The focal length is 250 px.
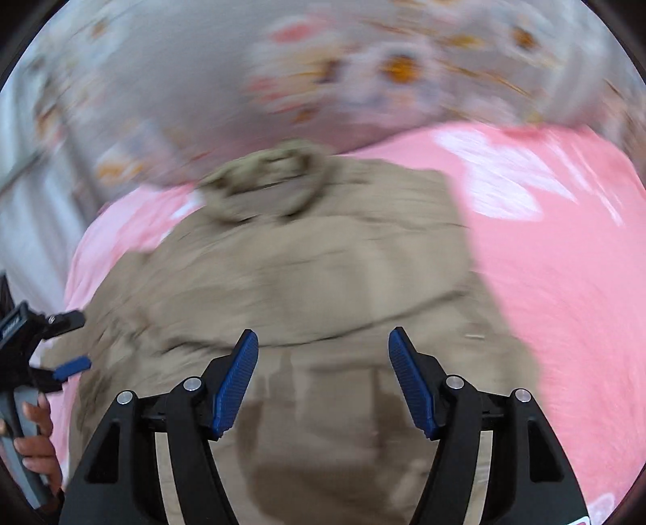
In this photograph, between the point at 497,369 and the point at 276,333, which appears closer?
the point at 497,369

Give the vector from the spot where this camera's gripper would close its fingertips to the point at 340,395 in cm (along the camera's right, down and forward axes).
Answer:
(0.8, 3.7, 0.7)

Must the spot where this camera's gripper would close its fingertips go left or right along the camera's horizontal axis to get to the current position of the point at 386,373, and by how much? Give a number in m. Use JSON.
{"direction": "right", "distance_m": 0.036}

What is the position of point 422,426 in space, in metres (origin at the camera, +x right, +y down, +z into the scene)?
(0.031, 0.050, 0.065)

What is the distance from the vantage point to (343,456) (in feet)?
0.353

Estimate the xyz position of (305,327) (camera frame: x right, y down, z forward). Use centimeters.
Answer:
(-1.5, 4.3, 18.6)

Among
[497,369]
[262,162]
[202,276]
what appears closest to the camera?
[497,369]

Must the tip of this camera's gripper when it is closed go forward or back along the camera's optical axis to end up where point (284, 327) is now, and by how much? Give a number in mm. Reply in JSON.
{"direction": "forward", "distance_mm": 62}

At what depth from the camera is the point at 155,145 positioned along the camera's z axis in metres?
0.432

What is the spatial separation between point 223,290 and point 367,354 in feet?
0.540

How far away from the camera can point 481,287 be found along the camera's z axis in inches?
6.47

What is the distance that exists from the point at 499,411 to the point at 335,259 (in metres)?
0.190

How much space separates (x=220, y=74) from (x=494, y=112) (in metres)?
0.538

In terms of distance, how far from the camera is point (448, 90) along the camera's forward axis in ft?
1.155

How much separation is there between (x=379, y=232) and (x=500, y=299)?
0.427 feet

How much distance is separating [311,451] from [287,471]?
0.019m

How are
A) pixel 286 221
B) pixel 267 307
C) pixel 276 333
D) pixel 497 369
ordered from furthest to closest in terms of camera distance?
pixel 286 221, pixel 267 307, pixel 276 333, pixel 497 369

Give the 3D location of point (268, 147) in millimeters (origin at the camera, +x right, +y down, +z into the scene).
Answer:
(-114, -250, 456)

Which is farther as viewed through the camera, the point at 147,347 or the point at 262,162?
the point at 262,162

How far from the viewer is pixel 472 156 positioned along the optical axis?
0.340m

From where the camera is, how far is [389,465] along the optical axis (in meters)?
0.099

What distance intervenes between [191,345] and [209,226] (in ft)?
0.751

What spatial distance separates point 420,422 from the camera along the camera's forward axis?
0.218 ft

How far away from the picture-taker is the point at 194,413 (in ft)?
0.197

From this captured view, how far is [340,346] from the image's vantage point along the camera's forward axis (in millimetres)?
164

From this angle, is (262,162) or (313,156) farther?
(262,162)

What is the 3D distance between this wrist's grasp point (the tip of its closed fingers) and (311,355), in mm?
40
